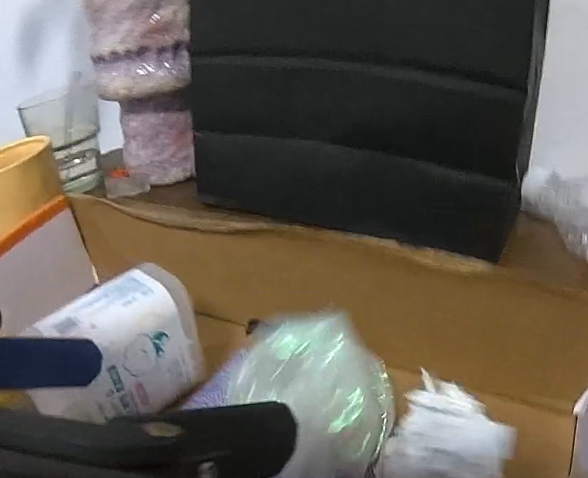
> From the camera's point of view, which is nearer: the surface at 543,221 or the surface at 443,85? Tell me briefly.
The surface at 443,85, I think.
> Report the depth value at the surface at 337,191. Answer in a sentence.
I'd estimate 37.3 cm.
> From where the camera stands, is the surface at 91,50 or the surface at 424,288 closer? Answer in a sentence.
The surface at 424,288 is nearer.
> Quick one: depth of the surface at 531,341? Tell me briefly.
20.8 cm.
